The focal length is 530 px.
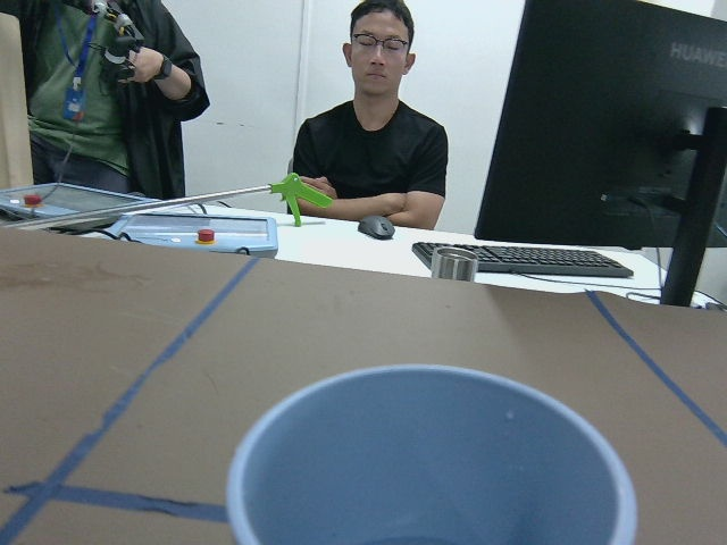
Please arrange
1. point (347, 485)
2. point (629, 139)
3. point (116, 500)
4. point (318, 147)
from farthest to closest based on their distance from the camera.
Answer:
point (318, 147)
point (629, 139)
point (116, 500)
point (347, 485)

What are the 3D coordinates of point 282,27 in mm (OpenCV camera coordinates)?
(-371, -1092, 2358)

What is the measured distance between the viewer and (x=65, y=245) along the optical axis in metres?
0.609

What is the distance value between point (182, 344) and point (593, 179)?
1.856 ft

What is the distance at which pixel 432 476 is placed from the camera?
0.536 feet

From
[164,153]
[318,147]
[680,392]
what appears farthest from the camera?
[164,153]

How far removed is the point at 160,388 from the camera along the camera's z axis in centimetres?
35.0

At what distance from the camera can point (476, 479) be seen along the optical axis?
158mm

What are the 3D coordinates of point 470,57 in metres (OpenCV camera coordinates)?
(0.479, -0.967, 2.377)

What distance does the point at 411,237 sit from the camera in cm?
122.6

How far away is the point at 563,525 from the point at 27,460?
0.879 feet

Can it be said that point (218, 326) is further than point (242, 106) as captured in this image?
No

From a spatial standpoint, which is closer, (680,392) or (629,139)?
(680,392)

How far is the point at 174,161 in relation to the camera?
1.725m

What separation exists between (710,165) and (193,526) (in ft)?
2.324

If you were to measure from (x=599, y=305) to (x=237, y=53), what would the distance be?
2.248 meters

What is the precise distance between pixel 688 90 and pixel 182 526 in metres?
0.773

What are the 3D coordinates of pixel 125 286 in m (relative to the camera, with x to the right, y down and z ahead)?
(-0.232, 0.016, 0.510)

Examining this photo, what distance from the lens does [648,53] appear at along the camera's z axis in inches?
25.92

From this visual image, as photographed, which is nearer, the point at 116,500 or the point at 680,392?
the point at 116,500

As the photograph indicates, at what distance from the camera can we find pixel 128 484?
26.4 cm

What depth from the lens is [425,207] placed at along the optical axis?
4.716 feet

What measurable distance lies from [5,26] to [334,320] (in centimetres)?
120.8
